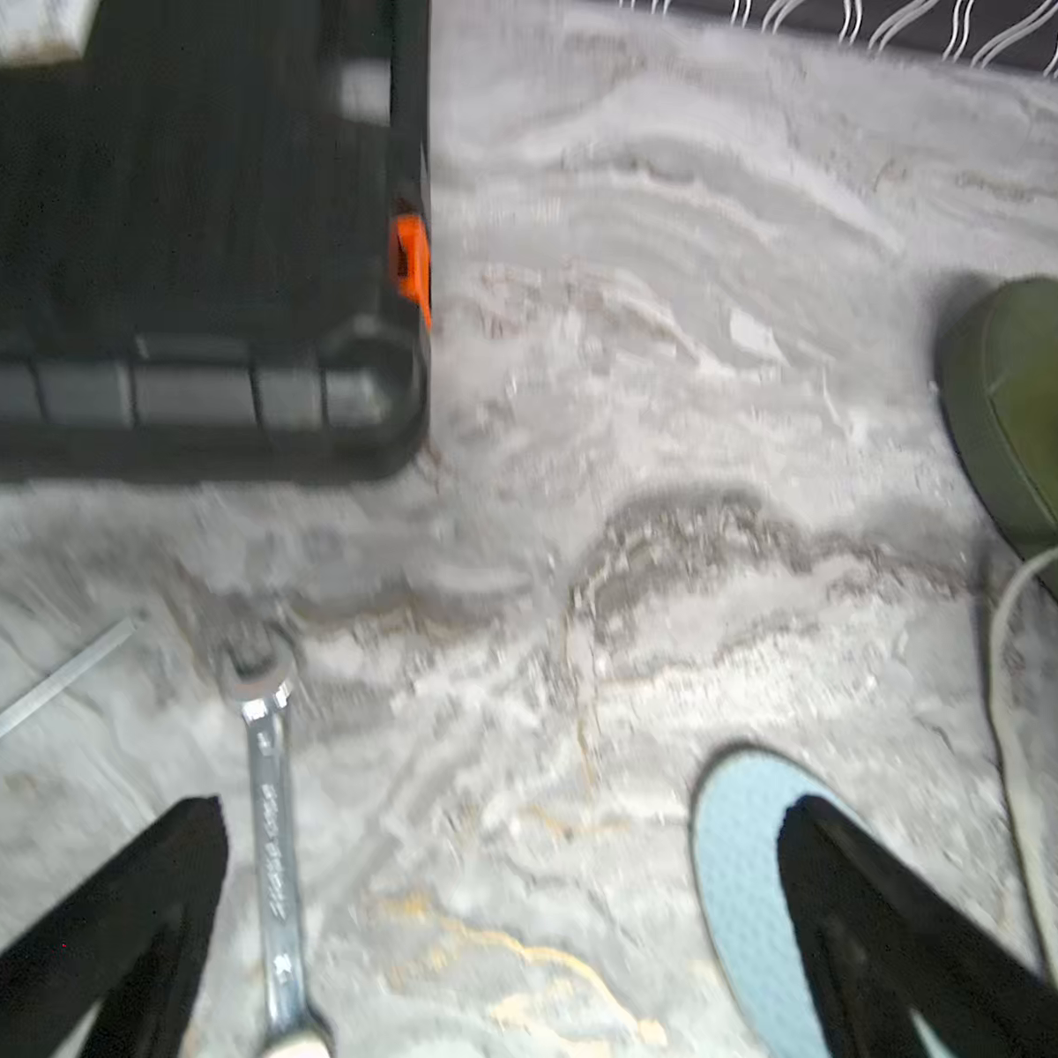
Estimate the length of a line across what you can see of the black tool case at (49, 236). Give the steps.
Physical span ≈ 15.0 cm
Edges: (49, 62), (49, 475)
Span in pixels = 475 − 62 = 413 px
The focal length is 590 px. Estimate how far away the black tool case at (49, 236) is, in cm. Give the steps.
Depth = focal length × physical span ÷ span in pixels = 590 × 15.0 ÷ 413 = 21.4 cm
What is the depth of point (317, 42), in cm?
24.7
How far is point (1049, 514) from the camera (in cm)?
26.8
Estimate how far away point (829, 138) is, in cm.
37.3
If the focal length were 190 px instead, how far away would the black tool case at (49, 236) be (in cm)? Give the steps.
Depth = focal length × physical span ÷ span in pixels = 190 × 15.0 ÷ 413 = 6.9 cm
